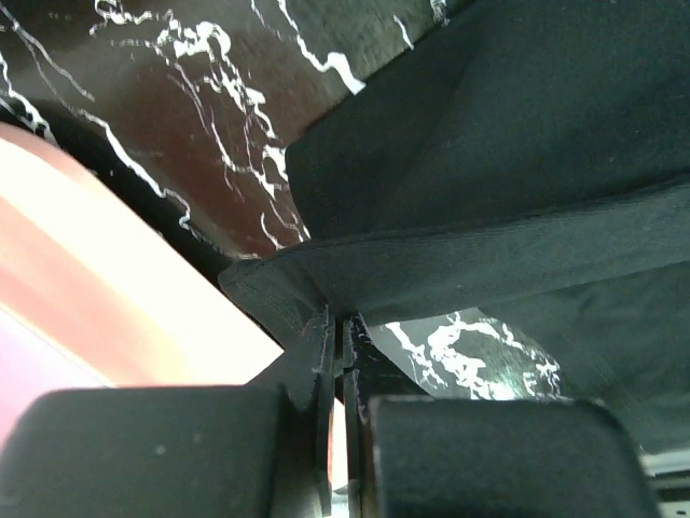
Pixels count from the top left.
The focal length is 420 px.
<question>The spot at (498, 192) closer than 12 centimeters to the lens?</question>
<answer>nope</answer>
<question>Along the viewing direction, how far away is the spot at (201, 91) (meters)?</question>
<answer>I'd say 0.216 meters.</answer>
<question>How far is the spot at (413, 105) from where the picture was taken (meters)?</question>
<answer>Somewhere near 0.190 meters.</answer>
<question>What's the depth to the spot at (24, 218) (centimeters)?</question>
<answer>The camera is 26.5 centimeters from the spot at (24, 218).</answer>
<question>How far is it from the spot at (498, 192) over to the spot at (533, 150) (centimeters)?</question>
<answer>~2.3 centimeters</answer>
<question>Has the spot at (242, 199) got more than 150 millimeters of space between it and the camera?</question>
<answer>yep</answer>
